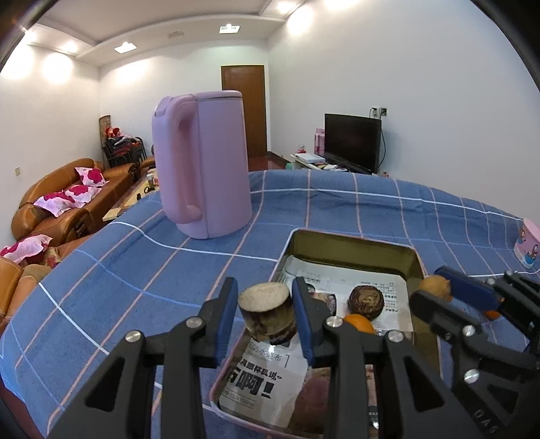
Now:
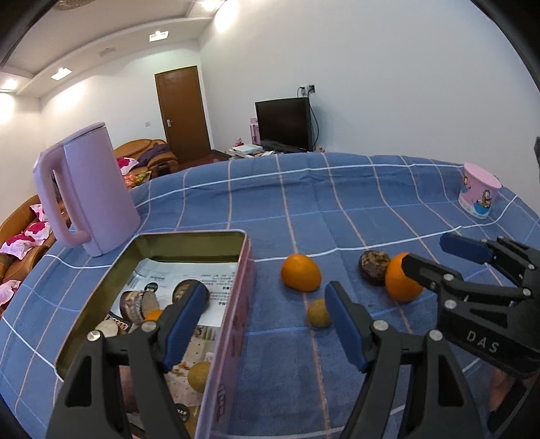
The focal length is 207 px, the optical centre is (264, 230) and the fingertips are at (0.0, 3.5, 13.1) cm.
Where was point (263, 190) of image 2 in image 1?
[384, 210]
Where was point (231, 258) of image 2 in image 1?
[384, 270]
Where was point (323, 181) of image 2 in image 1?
[430, 213]
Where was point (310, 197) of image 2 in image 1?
[421, 225]
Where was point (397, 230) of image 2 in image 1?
[481, 266]
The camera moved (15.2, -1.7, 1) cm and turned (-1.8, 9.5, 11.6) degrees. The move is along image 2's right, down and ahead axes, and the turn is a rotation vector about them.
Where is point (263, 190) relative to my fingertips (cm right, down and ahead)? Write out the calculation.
Same point in image 1: (384, 210)
Lens distortion: too large to triangulate
Estimated depth ~ 34.3 cm
Right of the camera = (x - centre x) * depth / focal length = (263 - 264) * 34.3 / 207 = -0.2 cm
Down from the camera = (y - centre y) * depth / focal length = (190 - 230) * 34.3 / 207 = -6.6 cm
Offset = (right, down, depth) - fingertips = (-0.2, -6.6, 34.3) - (0.0, 3.5, 13.1) = (-0.2, -10.1, 21.2) cm
If I closed now, would that point be between the fingertips? no
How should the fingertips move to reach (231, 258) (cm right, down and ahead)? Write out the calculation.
Same point in image 1: (384, 270)
Lens distortion: too large to triangulate
Estimated depth ~ 23.0 cm
Right of the camera = (x - centre x) * depth / focal length = (231 - 264) * 23.0 / 207 = -3.7 cm
Down from the camera = (y - centre y) * depth / focal length = (258 - 230) * 23.0 / 207 = 3.1 cm
Offset = (right, down, depth) - fingertips = (-3.7, 3.1, 23.0) - (0.0, 3.5, 13.1) = (-3.7, -0.4, 9.9) cm
If I closed now, would that point be between the fingertips? no
